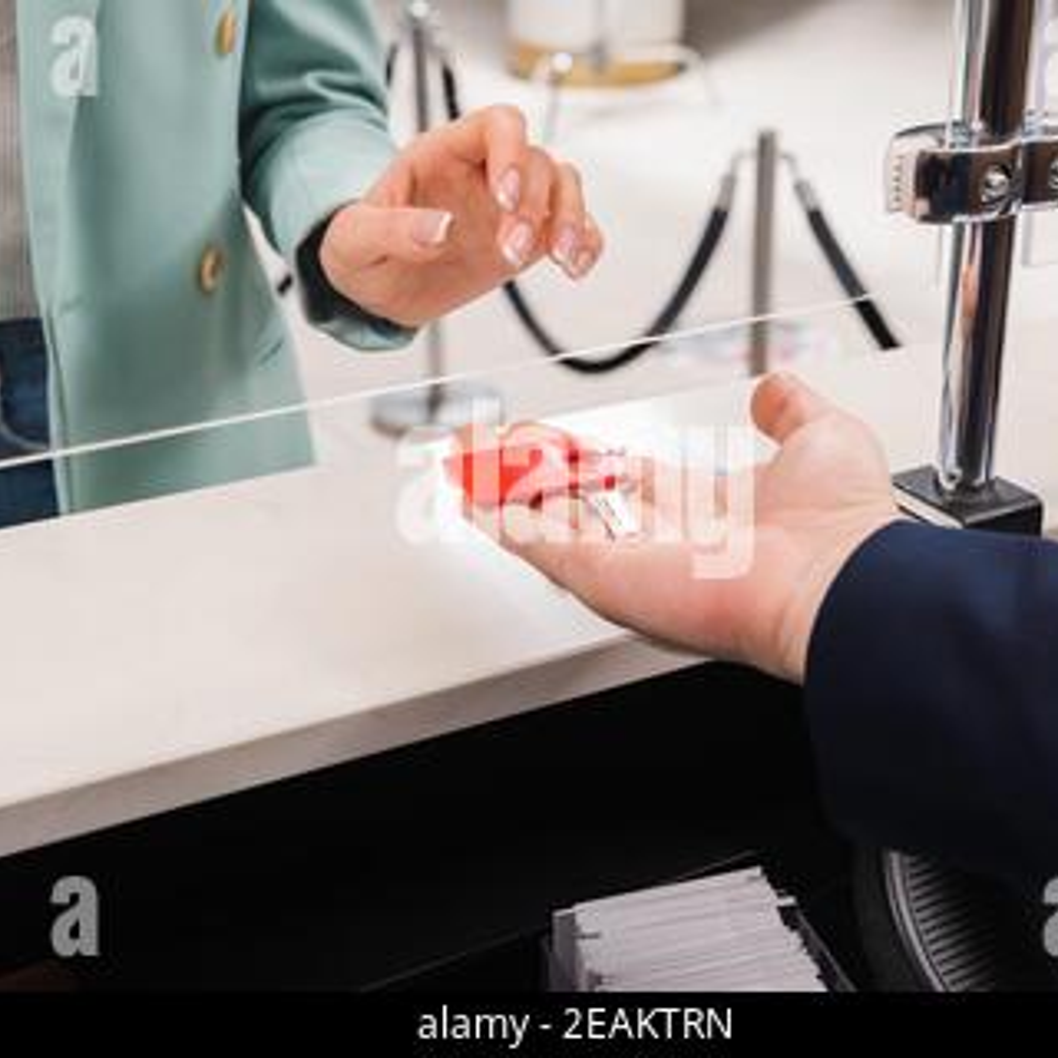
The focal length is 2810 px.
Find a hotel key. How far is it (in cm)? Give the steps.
Location: (547, 474)
Edges: (451, 457), (626, 490)
Span in the image = √((626 - 451)² + (490 - 457)²) = 178 px
Physical span ≈ 8.5 cm
Depth = focal length · physical span / span in the image = 2810 · 8.5 / 178 = 134.2 cm
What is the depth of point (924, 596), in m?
1.17
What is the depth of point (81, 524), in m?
1.41
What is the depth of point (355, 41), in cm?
175.4
